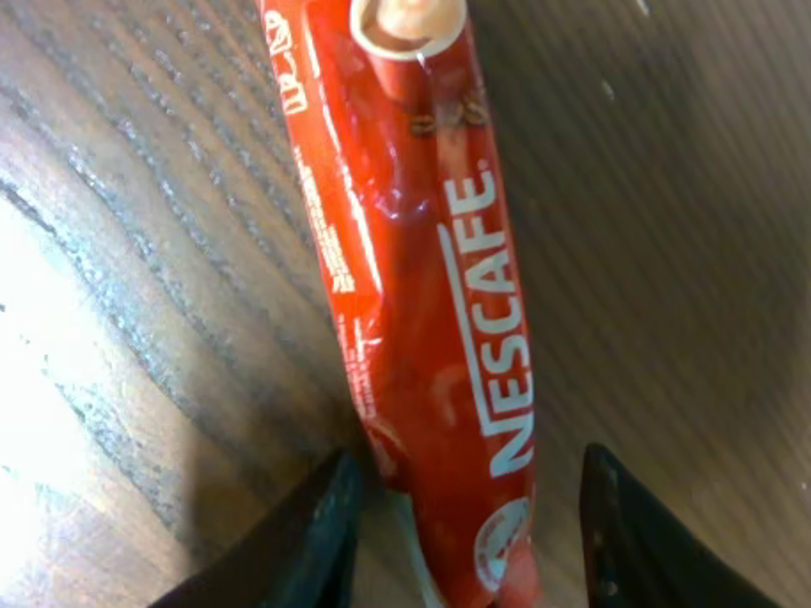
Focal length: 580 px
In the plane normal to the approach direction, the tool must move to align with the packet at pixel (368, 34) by 0 in to the left and 3 in up.
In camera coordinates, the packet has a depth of 3 in.
